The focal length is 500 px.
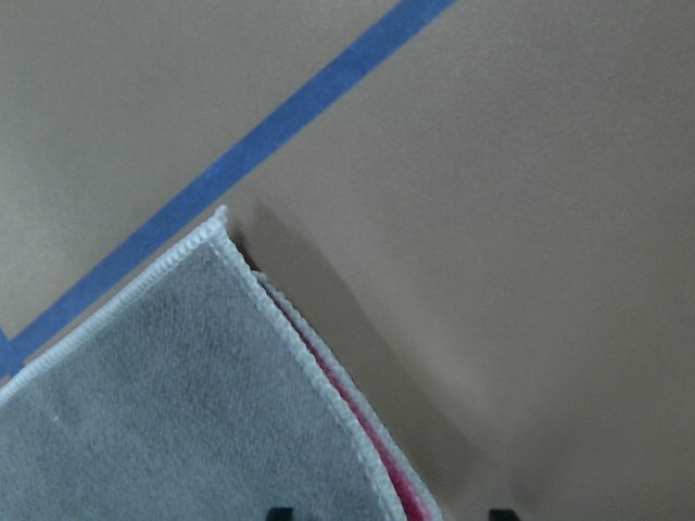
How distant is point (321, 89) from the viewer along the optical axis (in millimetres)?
155

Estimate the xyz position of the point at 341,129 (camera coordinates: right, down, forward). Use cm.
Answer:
(-0.2, -4.0, 15.5)

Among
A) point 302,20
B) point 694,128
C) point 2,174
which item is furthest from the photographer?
point 2,174

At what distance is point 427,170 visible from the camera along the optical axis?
0.15 metres

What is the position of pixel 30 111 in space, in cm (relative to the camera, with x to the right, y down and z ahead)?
(-11.9, -5.6, 18.8)

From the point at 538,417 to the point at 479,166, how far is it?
3.03 inches

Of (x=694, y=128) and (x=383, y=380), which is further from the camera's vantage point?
(x=383, y=380)

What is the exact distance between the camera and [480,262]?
0.15 metres

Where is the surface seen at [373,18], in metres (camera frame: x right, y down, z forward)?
(0.007, -0.071, 0.147)

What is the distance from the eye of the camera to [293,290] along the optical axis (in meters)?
0.17

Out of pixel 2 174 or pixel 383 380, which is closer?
pixel 383 380

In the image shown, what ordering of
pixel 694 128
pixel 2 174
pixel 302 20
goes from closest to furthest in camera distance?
pixel 694 128 < pixel 302 20 < pixel 2 174

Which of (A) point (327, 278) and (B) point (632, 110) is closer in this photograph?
(B) point (632, 110)

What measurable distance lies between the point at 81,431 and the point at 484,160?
7.01 inches

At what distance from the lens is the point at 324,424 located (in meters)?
0.16

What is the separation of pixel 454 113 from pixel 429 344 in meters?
0.07

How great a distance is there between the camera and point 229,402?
0.17 m

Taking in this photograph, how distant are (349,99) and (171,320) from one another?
0.10 meters

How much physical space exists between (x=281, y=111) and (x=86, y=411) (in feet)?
0.45

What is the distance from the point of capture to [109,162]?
0.18 metres

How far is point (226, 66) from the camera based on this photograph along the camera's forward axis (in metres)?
0.16

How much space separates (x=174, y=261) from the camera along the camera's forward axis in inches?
6.62

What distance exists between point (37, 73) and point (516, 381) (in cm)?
19.9
